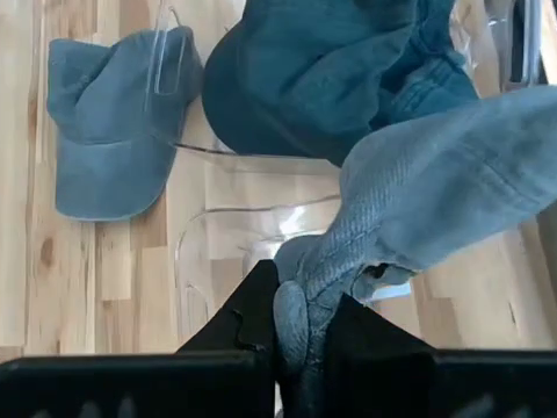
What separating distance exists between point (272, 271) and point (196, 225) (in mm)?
289

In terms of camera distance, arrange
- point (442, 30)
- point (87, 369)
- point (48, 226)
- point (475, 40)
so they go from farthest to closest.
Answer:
point (48, 226)
point (475, 40)
point (442, 30)
point (87, 369)

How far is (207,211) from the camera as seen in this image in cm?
37.2

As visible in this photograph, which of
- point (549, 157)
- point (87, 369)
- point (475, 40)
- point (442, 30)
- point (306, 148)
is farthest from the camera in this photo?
point (475, 40)

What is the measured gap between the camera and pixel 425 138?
4.01 inches

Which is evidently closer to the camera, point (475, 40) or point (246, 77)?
point (246, 77)

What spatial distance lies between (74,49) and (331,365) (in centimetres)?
45.1

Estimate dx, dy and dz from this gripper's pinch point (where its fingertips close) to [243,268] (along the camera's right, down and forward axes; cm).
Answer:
(-3.6, 3.8, 24.5)

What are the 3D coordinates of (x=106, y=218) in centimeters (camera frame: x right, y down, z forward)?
(-16.9, 1.0, 35.5)

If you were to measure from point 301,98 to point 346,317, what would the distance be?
0.17 meters

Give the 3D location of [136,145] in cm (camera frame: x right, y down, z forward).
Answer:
(-14.0, -6.2, 35.9)

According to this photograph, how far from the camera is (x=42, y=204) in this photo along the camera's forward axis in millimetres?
420

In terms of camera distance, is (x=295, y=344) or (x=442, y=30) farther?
(x=442, y=30)

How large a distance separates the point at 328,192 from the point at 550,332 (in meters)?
0.20

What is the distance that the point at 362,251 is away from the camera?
9.2cm

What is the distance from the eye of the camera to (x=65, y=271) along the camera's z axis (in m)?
0.40

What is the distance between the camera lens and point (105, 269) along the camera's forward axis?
0.39 meters

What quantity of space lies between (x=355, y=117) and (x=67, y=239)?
0.35 metres

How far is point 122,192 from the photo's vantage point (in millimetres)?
359

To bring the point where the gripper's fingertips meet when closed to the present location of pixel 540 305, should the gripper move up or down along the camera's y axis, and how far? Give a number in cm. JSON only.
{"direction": "down", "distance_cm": 5.5}

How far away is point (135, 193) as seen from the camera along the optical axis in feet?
1.19

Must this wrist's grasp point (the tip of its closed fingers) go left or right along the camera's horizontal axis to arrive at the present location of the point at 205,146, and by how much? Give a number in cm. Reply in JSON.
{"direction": "left", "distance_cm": 7.8}

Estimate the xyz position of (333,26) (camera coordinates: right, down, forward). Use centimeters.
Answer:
(3.5, -11.8, 24.5)

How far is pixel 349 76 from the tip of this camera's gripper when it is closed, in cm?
16.8

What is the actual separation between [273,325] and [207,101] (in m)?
0.30

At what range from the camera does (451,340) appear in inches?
12.07

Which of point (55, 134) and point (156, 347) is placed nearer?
point (156, 347)
